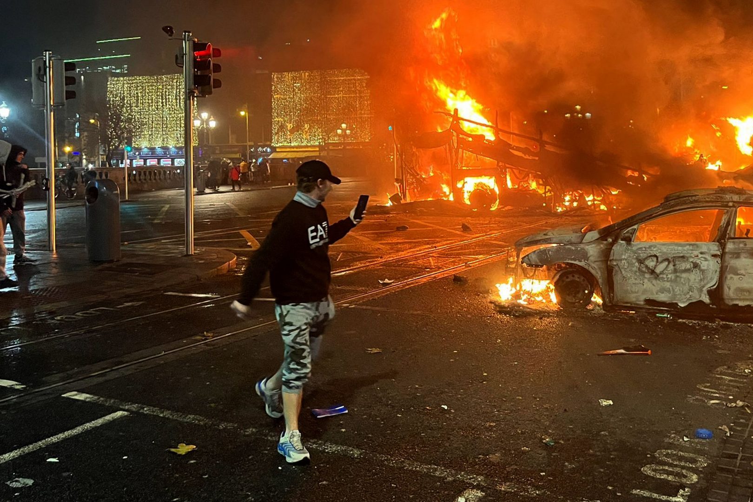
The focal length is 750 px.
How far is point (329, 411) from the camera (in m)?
4.94
